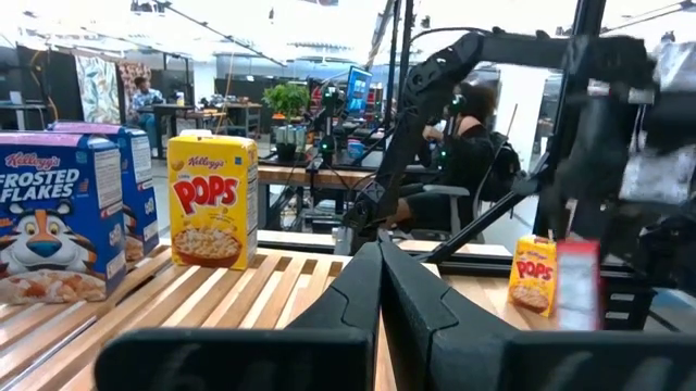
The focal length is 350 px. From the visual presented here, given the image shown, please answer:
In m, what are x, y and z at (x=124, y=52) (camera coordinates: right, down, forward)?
(-3.095, -1.996, 4.772)

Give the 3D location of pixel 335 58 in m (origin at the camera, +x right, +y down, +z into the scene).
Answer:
(-0.210, -1.965, 4.923)

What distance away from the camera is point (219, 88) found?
16.462 feet

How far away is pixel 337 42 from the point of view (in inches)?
190.86

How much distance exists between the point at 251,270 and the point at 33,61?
4842 millimetres

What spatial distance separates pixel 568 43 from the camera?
0.457 metres

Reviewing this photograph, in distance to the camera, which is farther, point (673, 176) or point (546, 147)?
point (546, 147)

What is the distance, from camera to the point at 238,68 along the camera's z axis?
4923 mm

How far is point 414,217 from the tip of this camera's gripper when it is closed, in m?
2.129

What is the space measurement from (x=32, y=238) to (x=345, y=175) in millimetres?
1547

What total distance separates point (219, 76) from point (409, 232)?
13.132ft

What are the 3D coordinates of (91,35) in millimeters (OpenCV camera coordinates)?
(-3398, -2143, 4574)

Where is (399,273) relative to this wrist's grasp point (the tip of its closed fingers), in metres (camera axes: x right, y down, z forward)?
(0.001, -0.002, -0.027)

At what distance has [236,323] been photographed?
263mm

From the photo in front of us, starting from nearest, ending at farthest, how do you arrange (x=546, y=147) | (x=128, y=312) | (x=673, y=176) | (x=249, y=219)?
(x=128, y=312) → (x=249, y=219) → (x=673, y=176) → (x=546, y=147)

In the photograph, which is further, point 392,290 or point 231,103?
point 231,103

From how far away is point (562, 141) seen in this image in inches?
26.26

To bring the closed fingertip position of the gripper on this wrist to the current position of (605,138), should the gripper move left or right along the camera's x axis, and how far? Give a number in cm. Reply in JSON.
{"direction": "right", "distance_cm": 30.0}

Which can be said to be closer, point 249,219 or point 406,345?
point 406,345

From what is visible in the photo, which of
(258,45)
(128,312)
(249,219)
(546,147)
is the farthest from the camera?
(258,45)

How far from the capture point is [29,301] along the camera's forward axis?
10.27 inches

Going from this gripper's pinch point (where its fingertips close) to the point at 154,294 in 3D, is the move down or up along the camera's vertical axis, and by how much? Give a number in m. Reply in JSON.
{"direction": "down", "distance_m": 0.061}

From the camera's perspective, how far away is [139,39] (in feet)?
15.549

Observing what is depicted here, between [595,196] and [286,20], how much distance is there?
505.5cm

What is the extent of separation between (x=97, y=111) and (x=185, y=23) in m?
1.636

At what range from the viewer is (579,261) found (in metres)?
0.454

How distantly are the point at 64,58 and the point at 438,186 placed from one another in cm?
459.7
